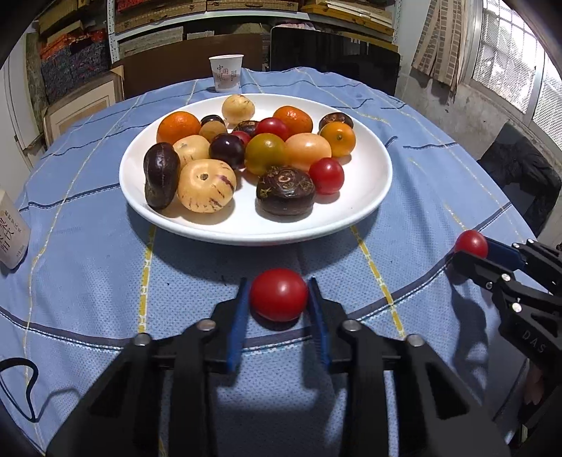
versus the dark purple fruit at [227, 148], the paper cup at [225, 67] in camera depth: farther
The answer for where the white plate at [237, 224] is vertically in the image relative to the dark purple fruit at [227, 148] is down.
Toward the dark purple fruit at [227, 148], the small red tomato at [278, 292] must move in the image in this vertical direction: up.
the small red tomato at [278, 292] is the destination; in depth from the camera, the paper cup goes closer
